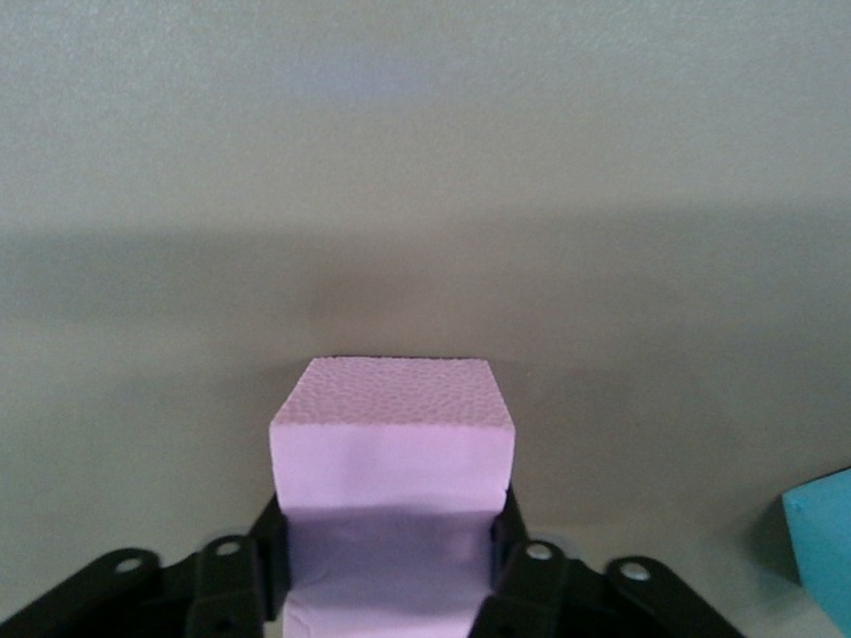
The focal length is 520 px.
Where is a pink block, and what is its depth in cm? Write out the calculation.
Position in the image: (394, 448)
Edge pixels: (278, 497), (504, 497)
Size in the image = 504 - 278 = 226 px
Physical size ≈ 5.7 cm
Distance from the camera = focal length · physical size / size in the image = 520 · 5.7 / 226 = 13.1 cm
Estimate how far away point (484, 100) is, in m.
0.151
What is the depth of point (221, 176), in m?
0.158
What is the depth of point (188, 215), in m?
0.162
